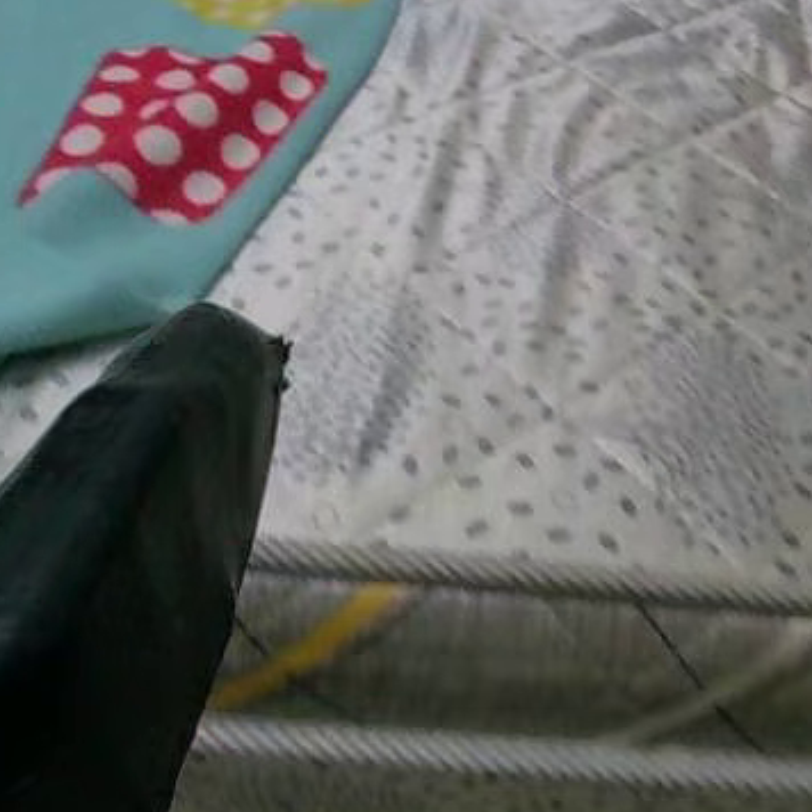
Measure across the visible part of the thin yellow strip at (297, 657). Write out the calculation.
Actual span: about 7.1 cm
Edges: (226, 708), (398, 587)
Span in the image = sqrt((398 - 226)^2 + (708 - 587)^2) = 210 px
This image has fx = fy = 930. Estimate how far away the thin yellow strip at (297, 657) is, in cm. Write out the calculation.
Depth = focal length * actual span / span in the image = 930 * 7.1 / 210 = 31.4 cm
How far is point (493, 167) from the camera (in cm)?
47.2
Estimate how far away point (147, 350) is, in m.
0.09
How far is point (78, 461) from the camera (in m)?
0.07
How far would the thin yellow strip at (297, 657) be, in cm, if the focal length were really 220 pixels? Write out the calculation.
Depth = focal length * actual span / span in the image = 220 * 7.1 / 210 = 7.4 cm
